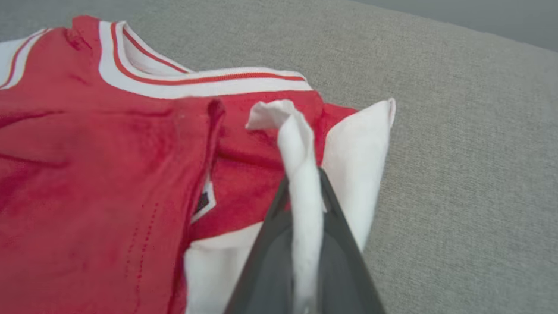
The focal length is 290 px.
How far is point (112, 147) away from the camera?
6.81 inches

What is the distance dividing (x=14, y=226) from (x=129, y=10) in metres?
0.193

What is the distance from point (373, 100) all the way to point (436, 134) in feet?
0.164

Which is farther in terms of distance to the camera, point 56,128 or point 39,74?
point 39,74

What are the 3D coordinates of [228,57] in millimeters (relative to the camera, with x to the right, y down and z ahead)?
(-40, -78, 228)

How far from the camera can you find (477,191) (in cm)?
17.8

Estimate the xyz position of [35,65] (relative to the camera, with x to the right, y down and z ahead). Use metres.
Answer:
(-0.170, -0.064, 0.204)

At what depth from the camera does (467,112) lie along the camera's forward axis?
207mm

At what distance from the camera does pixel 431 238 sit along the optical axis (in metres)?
0.165

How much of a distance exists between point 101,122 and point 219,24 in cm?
13.2

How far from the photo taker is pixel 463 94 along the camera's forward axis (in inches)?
8.50

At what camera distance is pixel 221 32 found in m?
0.244

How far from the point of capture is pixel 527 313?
0.148 m

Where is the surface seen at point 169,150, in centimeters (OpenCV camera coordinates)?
(-6.3, -0.4, 17.3)

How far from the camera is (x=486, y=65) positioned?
0.235 m

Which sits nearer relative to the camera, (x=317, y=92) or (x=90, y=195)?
(x=90, y=195)

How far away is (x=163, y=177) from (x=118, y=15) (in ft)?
0.583

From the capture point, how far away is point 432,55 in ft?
0.785

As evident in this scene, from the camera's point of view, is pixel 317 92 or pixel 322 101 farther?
pixel 317 92

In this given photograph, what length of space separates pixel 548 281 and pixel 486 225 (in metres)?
0.043

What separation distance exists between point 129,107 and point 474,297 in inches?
8.95
